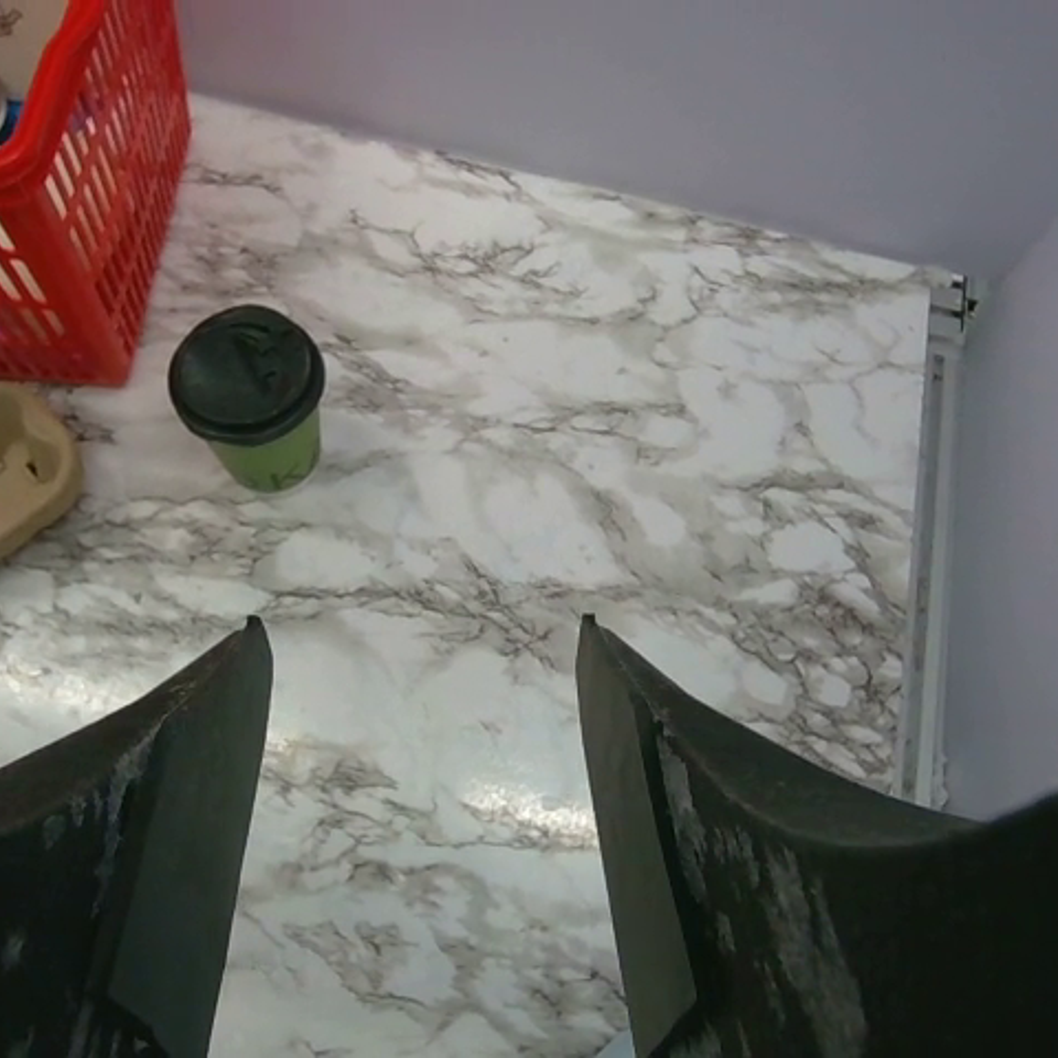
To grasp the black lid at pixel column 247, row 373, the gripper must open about 8.6 cm.
